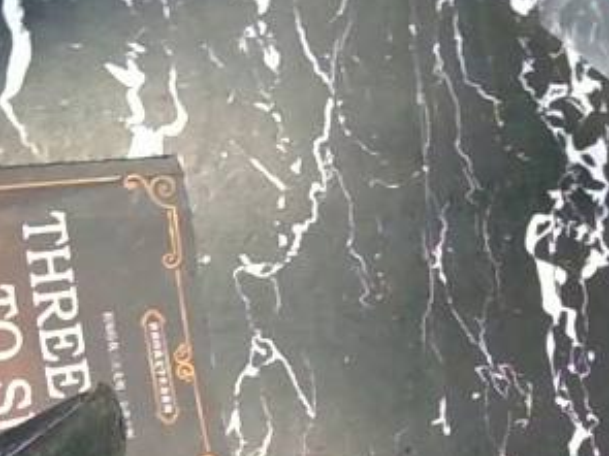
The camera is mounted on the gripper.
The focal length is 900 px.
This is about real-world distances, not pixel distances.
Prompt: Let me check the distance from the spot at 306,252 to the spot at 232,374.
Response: A straight line from the spot at 306,252 to the spot at 232,374 would be 56 millimeters long.

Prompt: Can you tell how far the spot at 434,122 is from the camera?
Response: Looking through the camera, the spot at 434,122 is about 385 millimeters away.

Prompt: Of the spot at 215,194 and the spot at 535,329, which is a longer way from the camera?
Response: From the camera's viewpoint, the farther of the spot at 215,194 and the spot at 535,329 is the spot at 535,329.

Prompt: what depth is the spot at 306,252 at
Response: The spot at 306,252 lies at roughly 352 millimeters from the camera.

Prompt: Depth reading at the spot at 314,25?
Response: The depth of the spot at 314,25 is 362 millimeters.

